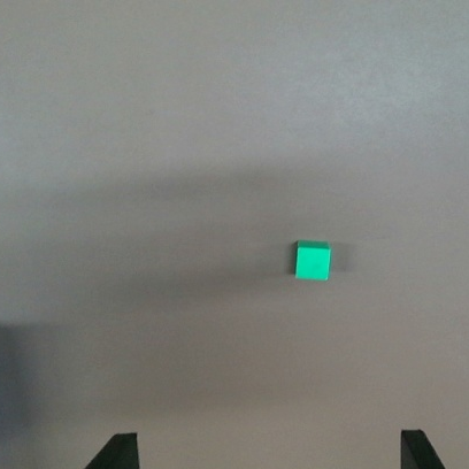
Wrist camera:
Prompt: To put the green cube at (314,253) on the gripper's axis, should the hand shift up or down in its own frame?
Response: up

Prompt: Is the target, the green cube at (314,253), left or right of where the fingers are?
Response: right

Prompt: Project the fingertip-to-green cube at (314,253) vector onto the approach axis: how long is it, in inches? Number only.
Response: 12.9

